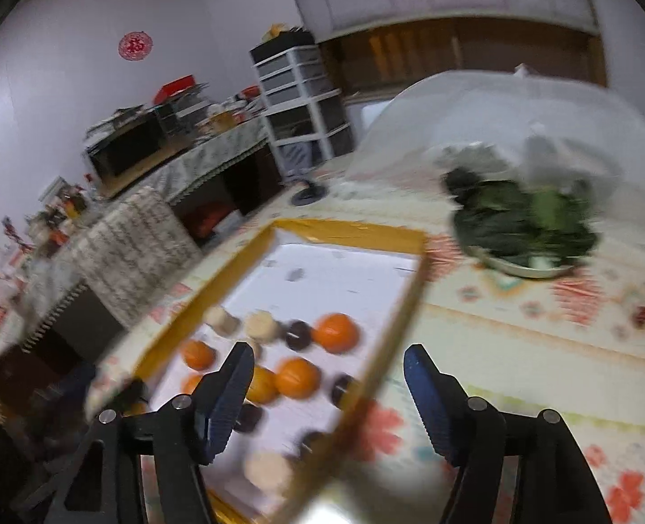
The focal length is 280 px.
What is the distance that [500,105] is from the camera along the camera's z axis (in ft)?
1.151

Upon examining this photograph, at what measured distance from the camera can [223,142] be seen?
4.287ft

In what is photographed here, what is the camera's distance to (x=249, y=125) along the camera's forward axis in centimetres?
140.5

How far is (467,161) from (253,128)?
4.370 feet

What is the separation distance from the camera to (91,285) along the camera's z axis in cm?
66.3

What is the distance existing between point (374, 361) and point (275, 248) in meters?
0.263

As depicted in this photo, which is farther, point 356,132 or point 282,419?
point 356,132

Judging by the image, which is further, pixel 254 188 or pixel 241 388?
pixel 254 188

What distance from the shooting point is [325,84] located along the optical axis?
130.5 cm

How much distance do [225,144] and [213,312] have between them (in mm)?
1305

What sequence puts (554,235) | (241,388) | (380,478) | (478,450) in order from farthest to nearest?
(554,235) > (380,478) > (241,388) > (478,450)

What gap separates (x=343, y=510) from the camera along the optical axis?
0.133 m

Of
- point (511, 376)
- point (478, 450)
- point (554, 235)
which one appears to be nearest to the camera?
point (478, 450)

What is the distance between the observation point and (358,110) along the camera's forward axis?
4.633 feet

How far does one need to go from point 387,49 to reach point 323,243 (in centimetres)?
146.3

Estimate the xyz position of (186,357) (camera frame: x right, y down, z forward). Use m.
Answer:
(-0.145, 0.099, 0.254)

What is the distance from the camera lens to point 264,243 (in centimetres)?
39.1

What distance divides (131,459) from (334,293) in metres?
0.267

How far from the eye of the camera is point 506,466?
118mm

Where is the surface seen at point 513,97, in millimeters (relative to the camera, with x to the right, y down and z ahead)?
(321, -287, 320)

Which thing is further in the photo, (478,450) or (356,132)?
(356,132)

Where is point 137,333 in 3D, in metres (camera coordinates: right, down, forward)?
(-0.298, 0.110, 0.359)

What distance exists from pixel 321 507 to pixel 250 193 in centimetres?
188.2
